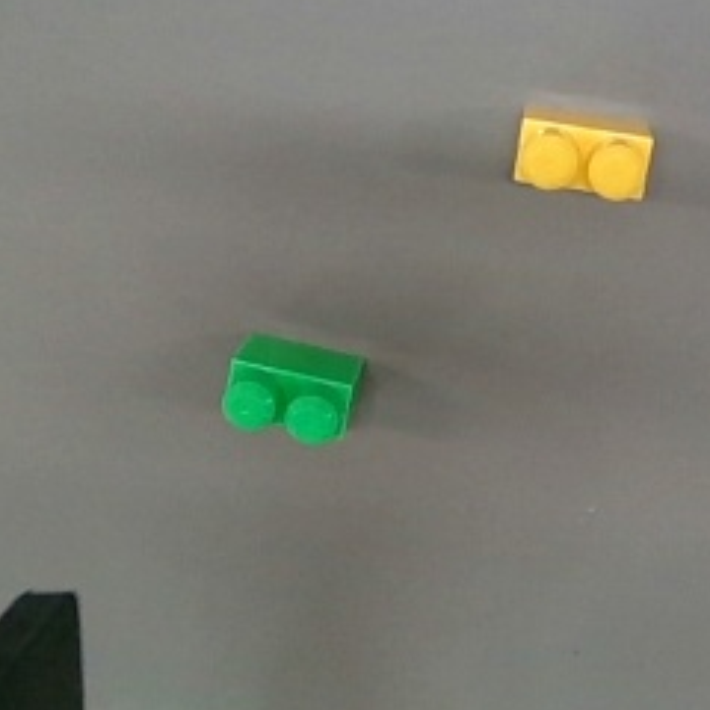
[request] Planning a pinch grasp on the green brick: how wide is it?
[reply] 4.6 cm, roughly.
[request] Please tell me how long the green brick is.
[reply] It measures roughly 6.5 cm.
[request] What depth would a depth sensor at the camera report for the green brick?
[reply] About 58.5 cm from the camera.
